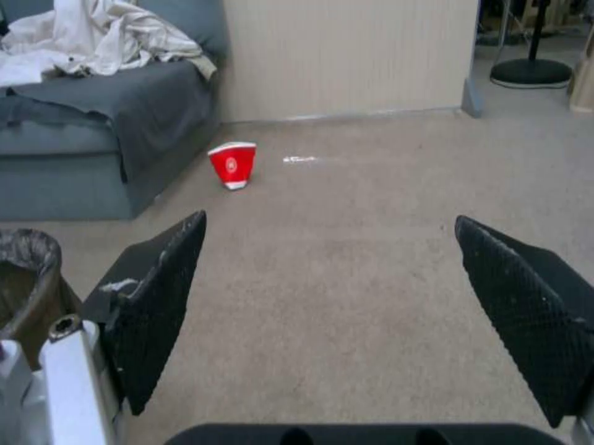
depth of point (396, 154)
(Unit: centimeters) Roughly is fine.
108 cm
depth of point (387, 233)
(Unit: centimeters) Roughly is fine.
74 cm
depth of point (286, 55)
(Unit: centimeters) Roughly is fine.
138 cm
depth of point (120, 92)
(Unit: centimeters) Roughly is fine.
81 cm
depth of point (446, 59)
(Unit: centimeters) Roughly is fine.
132 cm
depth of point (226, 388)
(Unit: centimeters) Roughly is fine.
47 cm
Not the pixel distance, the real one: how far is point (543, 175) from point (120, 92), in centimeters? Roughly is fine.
121 cm
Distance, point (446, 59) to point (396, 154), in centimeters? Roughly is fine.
53 cm
